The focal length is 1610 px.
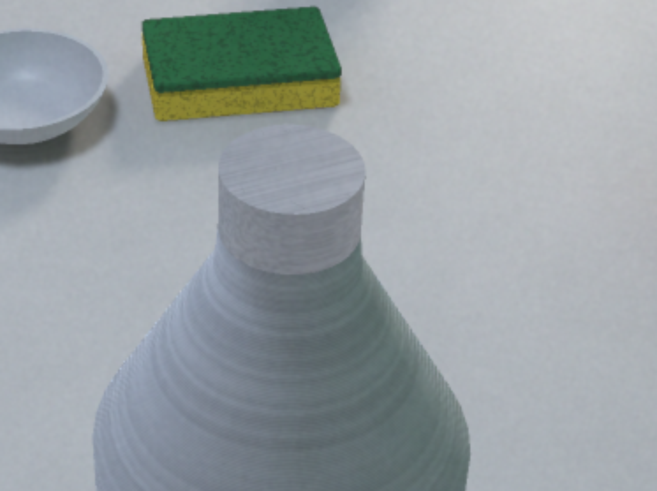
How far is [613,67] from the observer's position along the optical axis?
0.921 metres

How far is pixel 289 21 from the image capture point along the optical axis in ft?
2.940

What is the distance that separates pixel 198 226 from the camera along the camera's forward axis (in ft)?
2.616

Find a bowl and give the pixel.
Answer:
(20,85)

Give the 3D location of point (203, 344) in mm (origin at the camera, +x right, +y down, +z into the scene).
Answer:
(-26, 21, 343)

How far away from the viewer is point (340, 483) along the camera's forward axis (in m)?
0.345

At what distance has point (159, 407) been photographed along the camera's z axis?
352 millimetres

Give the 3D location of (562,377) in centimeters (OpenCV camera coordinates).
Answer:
(10.3, 5.8, 73.1)

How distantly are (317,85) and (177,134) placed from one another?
8.0cm

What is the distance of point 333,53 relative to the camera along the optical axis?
2.867ft

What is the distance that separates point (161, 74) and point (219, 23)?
0.059m

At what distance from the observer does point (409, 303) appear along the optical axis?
0.762 m

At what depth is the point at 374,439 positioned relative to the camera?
347 millimetres
